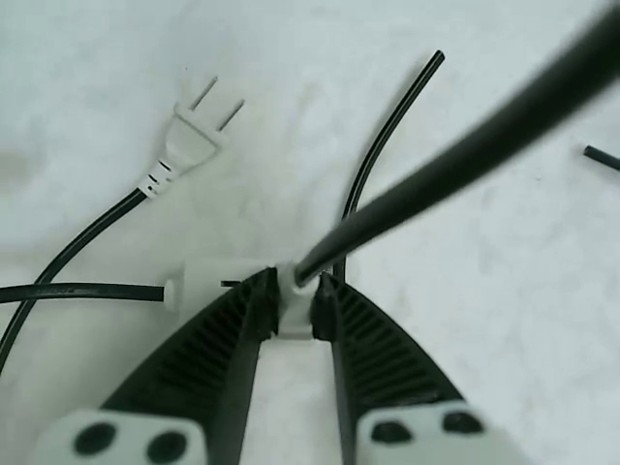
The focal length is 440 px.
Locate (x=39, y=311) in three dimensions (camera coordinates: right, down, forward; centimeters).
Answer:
(-10.1, 2.9, 16.0)

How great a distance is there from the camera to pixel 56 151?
0.169 metres

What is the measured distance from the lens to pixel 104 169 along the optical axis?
167 millimetres

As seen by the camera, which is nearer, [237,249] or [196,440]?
[196,440]

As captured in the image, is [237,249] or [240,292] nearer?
[240,292]

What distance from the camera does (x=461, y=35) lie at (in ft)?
0.535

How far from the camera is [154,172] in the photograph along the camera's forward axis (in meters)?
0.165

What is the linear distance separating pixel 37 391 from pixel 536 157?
19.6cm

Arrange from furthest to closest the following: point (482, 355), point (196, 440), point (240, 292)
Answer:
1. point (482, 355)
2. point (240, 292)
3. point (196, 440)

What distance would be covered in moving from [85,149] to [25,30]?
59 millimetres

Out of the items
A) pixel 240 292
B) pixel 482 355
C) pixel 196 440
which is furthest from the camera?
pixel 482 355

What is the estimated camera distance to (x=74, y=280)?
0.160 meters

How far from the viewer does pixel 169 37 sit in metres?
0.174

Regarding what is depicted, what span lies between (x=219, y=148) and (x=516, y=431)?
143mm

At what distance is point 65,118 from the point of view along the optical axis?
0.562 feet

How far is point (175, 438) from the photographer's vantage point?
0.074 meters

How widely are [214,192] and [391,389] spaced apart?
104 millimetres

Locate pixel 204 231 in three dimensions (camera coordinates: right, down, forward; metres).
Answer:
(-0.042, -0.001, 0.162)

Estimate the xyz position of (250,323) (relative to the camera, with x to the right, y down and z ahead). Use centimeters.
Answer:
(-1.7, 2.3, 11.3)

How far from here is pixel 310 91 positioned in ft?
0.549

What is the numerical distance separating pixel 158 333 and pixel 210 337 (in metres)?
0.064

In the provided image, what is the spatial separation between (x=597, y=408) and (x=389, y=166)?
0.107 metres

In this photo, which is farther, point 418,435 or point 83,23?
point 83,23
